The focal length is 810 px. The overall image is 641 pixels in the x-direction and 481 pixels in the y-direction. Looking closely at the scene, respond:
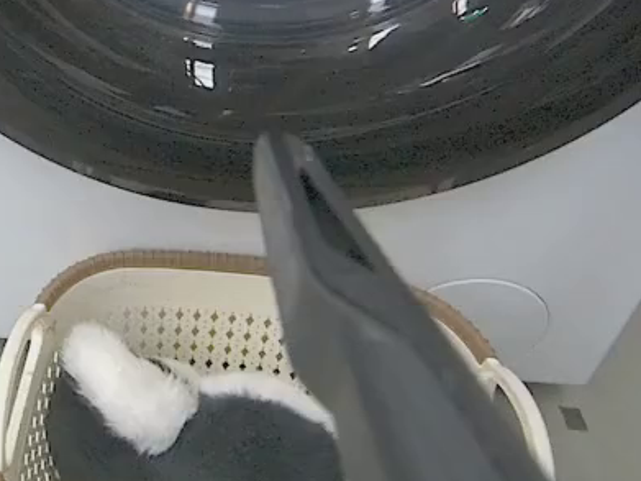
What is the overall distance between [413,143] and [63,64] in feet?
0.643

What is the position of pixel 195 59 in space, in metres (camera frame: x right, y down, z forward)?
(-0.068, -0.099, 0.439)

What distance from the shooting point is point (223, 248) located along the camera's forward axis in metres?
0.568

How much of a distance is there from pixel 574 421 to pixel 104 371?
0.403 m

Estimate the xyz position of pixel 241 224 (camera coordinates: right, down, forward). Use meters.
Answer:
(-0.054, -0.010, 0.552)

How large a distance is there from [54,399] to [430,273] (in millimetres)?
269

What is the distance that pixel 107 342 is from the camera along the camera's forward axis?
0.506 meters

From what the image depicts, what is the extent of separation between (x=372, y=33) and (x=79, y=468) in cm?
32.9

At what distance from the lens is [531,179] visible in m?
0.546

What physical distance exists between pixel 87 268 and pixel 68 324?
0.040m

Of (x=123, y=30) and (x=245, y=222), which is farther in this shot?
(x=245, y=222)

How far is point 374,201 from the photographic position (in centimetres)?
48.4

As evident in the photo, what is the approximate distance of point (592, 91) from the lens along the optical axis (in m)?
0.439

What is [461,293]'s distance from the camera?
61.7 cm

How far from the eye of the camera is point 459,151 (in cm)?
46.0

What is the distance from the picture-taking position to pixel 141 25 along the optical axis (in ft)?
1.436

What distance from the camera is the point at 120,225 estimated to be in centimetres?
54.4

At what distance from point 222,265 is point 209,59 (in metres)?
0.171

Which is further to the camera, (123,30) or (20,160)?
(20,160)

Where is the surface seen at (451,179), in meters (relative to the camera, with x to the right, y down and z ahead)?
(0.070, -0.034, 0.474)
